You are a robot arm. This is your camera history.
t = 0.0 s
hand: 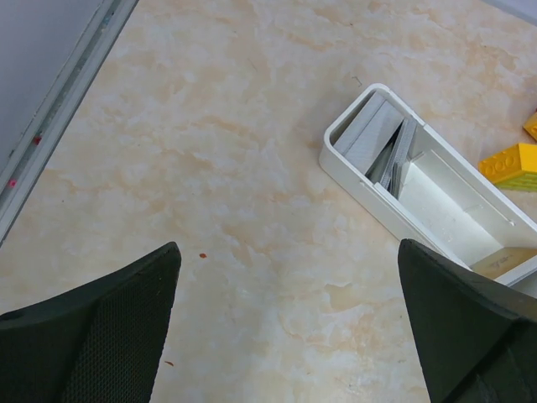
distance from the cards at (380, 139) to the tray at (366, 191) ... 5.5 cm
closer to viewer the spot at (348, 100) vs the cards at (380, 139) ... The cards at (380, 139)
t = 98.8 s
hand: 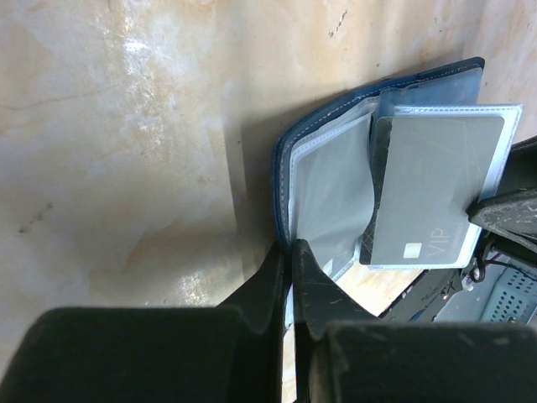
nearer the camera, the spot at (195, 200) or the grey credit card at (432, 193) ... The spot at (195, 200)
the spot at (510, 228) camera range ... 17.0 cm
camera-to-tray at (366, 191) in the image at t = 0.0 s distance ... 36.1 cm
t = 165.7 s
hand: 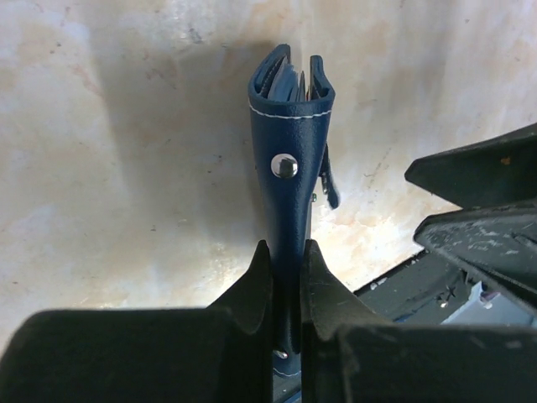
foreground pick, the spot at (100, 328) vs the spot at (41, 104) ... The spot at (100, 328)
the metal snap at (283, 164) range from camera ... 8.9 cm
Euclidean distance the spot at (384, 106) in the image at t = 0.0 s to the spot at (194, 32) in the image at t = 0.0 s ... 23.3 cm
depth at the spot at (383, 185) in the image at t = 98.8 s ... 16.6 cm
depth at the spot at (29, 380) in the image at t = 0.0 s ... 6.5 cm
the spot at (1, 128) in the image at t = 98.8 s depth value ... 7.6 cm
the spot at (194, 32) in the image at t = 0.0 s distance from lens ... 42.3 cm
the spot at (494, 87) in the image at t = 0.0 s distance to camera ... 46.6 cm
